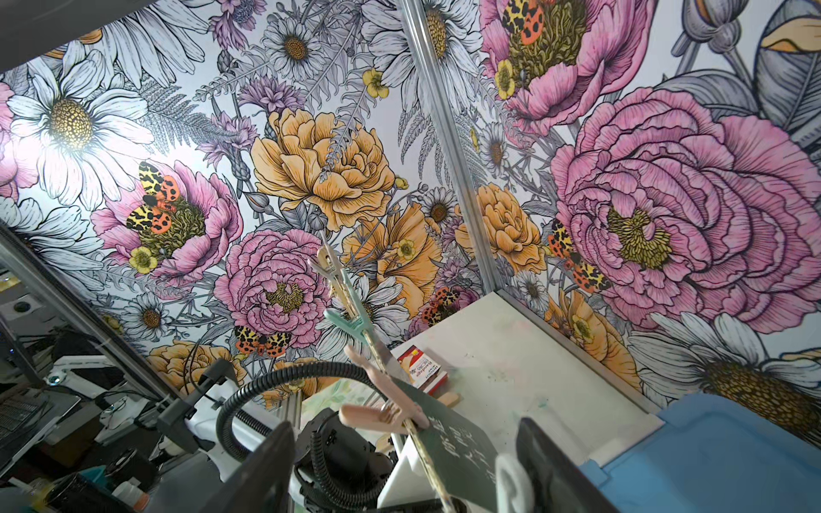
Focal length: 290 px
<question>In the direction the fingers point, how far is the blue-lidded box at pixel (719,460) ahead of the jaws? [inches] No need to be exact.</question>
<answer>5 in from the fingertips.</answer>
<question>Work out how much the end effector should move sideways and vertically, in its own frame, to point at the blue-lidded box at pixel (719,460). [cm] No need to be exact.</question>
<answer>It's 32 cm to the right and 21 cm down.</answer>
